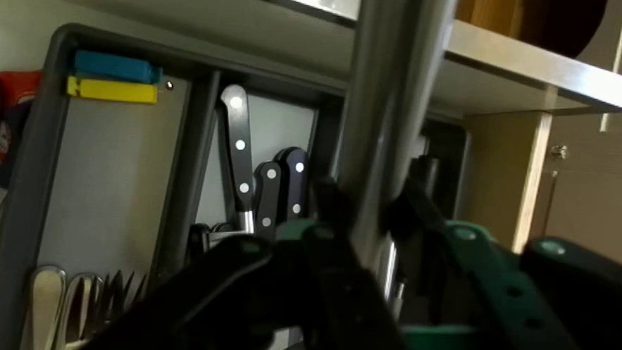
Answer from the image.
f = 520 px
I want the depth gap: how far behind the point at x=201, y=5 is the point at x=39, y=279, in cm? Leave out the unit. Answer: 5.9
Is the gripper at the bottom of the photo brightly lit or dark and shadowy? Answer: Dark and shadowy
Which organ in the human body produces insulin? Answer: The pancreas
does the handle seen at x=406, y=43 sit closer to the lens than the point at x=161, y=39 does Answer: yes
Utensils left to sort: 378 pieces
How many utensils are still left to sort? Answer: There are 378 pieces left to sort.
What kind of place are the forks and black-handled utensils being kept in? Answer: They are in a drawer with a dark divided organizer tray.
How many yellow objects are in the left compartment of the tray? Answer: There is one yellow object in the left compartment.
